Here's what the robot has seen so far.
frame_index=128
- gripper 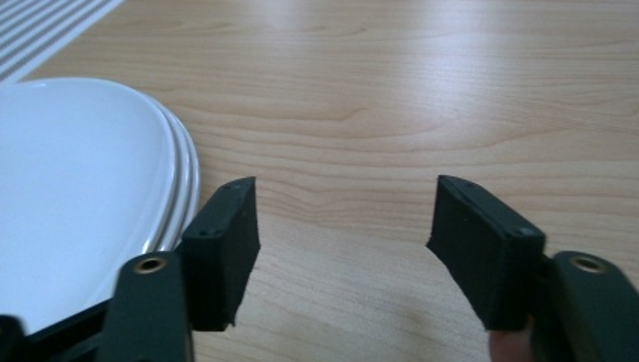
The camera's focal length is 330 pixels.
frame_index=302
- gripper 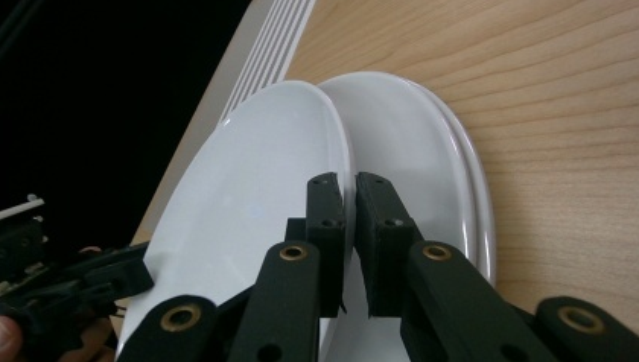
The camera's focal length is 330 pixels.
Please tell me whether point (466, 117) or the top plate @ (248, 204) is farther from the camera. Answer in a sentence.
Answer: The top plate @ (248, 204) is deeper.
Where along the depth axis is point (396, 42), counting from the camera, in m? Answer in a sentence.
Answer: It's roughly 0.193 m from the lens.
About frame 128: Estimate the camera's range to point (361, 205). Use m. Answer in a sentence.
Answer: The camera is 0.159 m from point (361, 205).
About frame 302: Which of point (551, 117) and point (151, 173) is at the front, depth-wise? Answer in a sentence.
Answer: Point (551, 117) is closer.
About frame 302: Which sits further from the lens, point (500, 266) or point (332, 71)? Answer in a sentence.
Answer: Point (332, 71) lies farther out.
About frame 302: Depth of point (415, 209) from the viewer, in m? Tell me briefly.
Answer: Around 0.099 m.
